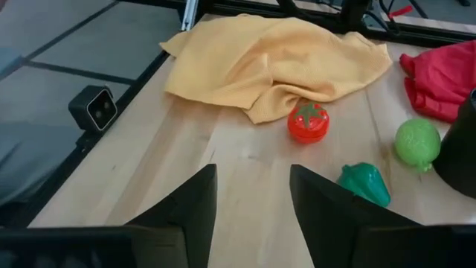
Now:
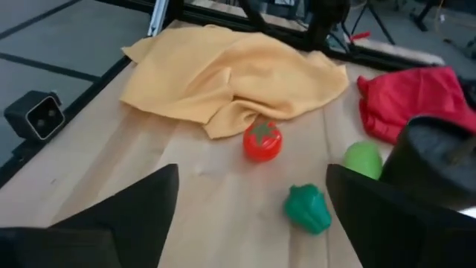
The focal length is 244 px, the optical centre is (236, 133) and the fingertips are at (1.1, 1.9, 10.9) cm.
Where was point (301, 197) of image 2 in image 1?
[356, 176]
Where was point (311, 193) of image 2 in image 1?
[367, 171]
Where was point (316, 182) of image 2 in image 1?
[369, 161]
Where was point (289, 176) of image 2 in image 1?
[339, 157]
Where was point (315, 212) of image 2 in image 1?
[373, 191]
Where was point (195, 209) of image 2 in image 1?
[247, 191]
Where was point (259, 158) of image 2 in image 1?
[306, 139]
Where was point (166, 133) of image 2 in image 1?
[211, 120]
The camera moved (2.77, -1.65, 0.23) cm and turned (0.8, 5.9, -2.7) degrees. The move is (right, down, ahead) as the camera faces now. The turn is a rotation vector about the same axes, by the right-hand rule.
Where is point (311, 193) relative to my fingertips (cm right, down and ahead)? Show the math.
In image 1: (367, 171)
Lens distortion: small
Without the rotation = (367, 171) rotated by (-0.8, -5.9, 2.7) degrees = (335, 178)
Parallax in x = 335 - 311 = 24 px
Pixels from centre = 335 - 236 = 99 px
Depth = (focal length * move right - pixels from centre * move ahead) / parallax = (244 * 2.77 - 99 * 0.23) / 24 = (675.88 - 22.77) / 24 = 653.11 / 24 = 27.2 cm
Right of the camera = (x - centre x) * depth / focal length = (311 - 236) * 27.2 / 244 = 8.4 cm
Down from the camera = (y - centre y) * depth / focal length = (193 - 133) * 27.2 / 244 = 6.7 cm
Offset = (right, down, depth) - fingertips = (8.4, 6.7, 27.2) - (1.1, 1.9, 10.9) = (7.3, 4.8, 16.3) cm
Between the fingers? no
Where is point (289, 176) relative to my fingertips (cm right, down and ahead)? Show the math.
In image 1: (339, 157)
Lens distortion: small
Without the rotation = (339, 157) rotated by (-0.8, -5.9, 2.7) degrees = (309, 164)
Parallax in x = 309 - 289 = 20 px
Pixels from centre = 309 - 236 = 73 px
Depth = (focal length * move right - pixels from centre * move ahead) / parallax = (244 * 2.77 - 73 * 0.23) / 20 = (675.88 - 16.79) / 20 = 659.09 / 20 = 33.0 cm
Right of the camera = (x - centre x) * depth / focal length = (289 - 236) * 33.0 / 244 = 7.2 cm
Down from the camera = (y - centre y) * depth / focal length = (176 - 133) * 33.0 / 244 = 5.8 cm
Offset = (right, down, depth) - fingertips = (7.2, 5.8, 33.0) - (1.1, 1.9, 10.9) = (6.1, 3.9, 22.1) cm
Between the fingers? no
